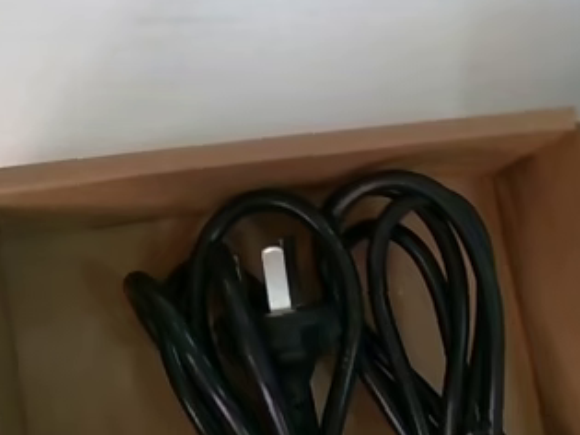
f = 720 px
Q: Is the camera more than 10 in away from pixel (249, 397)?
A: No.
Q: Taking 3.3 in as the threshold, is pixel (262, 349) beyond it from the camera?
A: Yes.
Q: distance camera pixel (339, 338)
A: 8.0 in.
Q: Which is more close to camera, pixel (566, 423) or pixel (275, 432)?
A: Pixel (275, 432).
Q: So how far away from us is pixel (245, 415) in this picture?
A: 7.4 in.
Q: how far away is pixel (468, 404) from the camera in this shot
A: 8.3 in.
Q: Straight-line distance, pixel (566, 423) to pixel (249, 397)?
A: 4.6 in.
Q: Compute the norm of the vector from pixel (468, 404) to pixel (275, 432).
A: 2.4 in.
